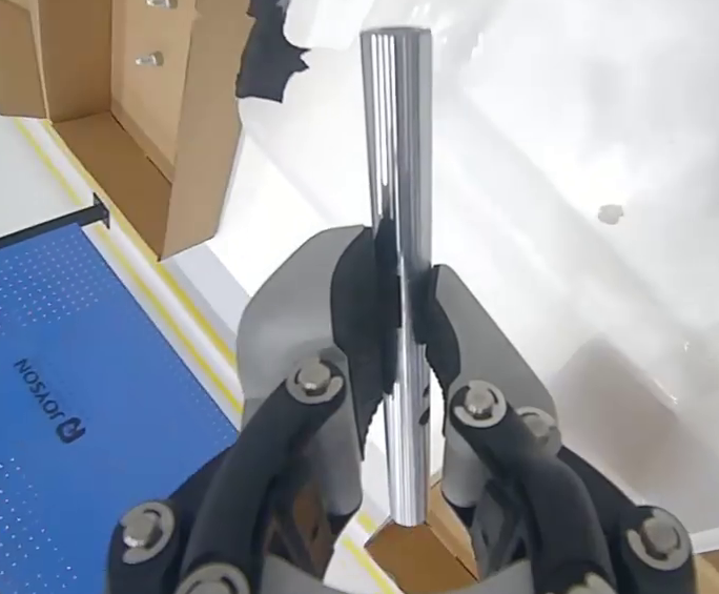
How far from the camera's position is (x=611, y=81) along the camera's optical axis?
220 millimetres

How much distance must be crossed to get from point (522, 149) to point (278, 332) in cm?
20.3

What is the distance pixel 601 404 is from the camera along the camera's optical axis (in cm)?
30.6

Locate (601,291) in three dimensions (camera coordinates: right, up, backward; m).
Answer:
(0.129, 0.003, -0.269)

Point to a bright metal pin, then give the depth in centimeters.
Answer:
(395, 137), 11.2 centimeters

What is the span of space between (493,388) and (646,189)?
19.0 cm

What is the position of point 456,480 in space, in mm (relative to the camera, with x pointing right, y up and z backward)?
(17, -33, -91)

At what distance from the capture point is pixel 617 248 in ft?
0.83

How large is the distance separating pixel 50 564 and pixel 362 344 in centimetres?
174.3

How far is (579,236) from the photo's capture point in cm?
26.1

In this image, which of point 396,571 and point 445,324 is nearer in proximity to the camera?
point 445,324

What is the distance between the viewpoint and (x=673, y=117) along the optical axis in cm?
21.1

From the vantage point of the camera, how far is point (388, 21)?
0.27 metres

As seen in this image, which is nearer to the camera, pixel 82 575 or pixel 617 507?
pixel 617 507

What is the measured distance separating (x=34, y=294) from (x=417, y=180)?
196.5cm

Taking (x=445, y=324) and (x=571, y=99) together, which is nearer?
(x=445, y=324)

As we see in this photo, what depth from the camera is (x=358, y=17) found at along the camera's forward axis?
28.2cm

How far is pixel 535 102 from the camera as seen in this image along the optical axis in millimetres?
244
